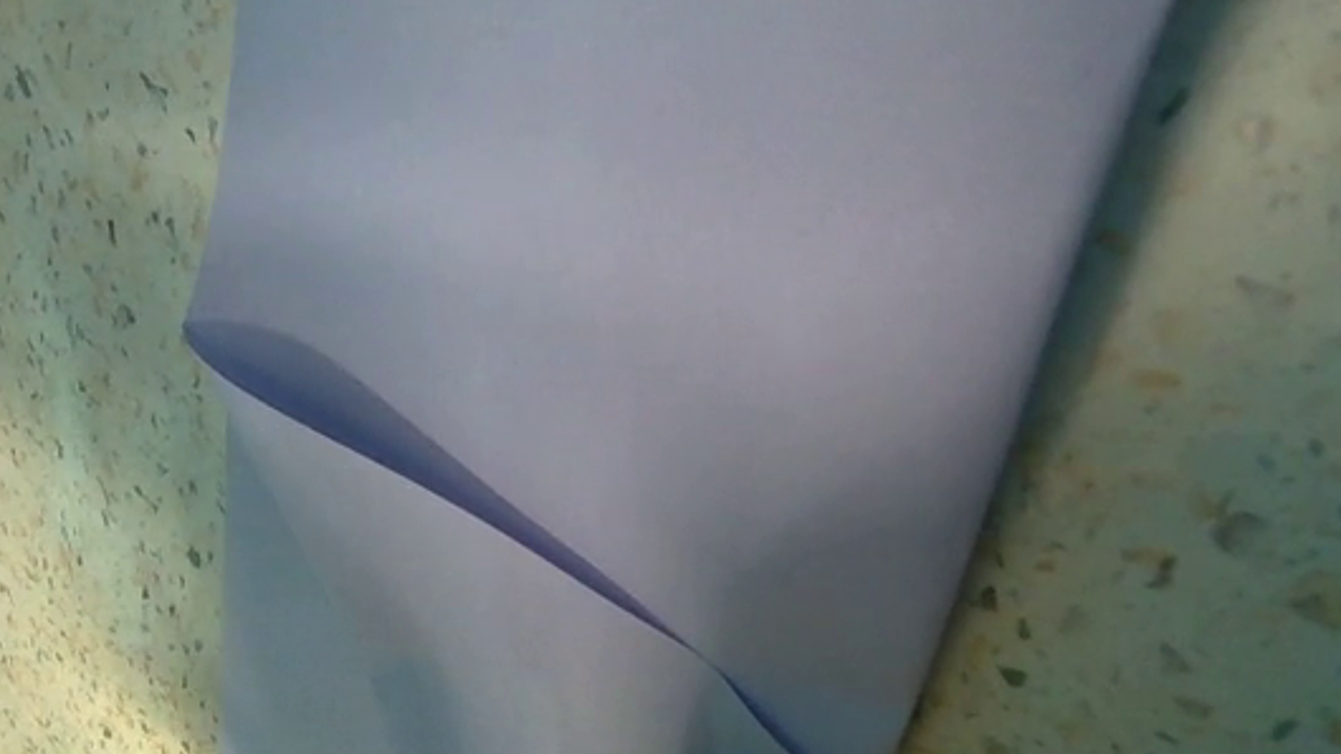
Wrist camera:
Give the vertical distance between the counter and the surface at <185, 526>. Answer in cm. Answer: 0.0 cm
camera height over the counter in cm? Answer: 6.4 cm
